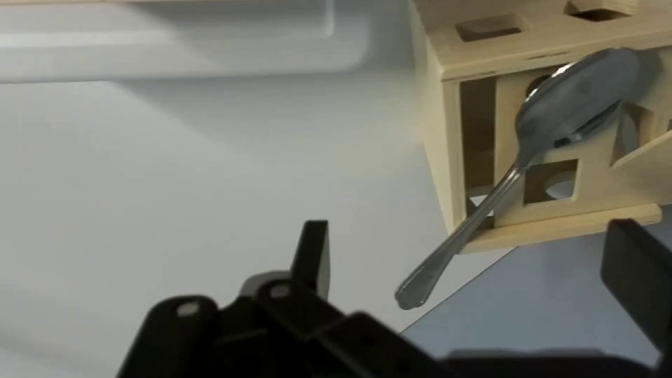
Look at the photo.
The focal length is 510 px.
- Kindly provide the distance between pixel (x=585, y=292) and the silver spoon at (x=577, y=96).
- 34.3 centimetres
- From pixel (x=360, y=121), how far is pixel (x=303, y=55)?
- 16.5 centimetres
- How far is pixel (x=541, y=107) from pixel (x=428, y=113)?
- 9.2 centimetres
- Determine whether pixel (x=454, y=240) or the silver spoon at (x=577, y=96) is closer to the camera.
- the silver spoon at (x=577, y=96)
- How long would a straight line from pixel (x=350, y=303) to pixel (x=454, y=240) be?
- 27.8 centimetres
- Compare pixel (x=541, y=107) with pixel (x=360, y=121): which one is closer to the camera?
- pixel (x=541, y=107)
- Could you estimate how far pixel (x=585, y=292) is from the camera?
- 53.3 centimetres
